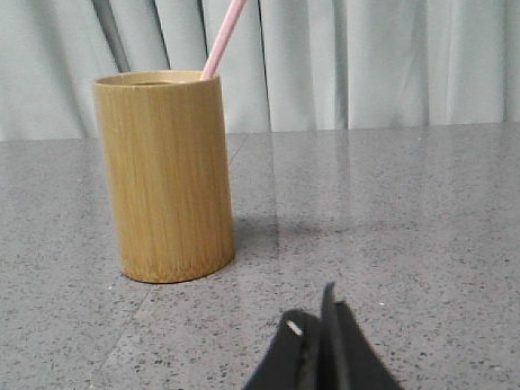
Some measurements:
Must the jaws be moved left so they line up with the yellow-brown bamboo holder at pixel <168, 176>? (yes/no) Yes
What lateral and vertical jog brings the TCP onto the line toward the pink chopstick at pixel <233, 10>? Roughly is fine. 2 inches to the left, then 2 inches up
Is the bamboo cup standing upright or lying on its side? Standing upright
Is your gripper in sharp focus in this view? No, the dark gripper at the bottom edge looks blurry.
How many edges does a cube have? A cube has twelve edges.
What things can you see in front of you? A bamboo cup, a pink stick, a speckled grey surface, a pale curtain-like backdrop and your dark gripper
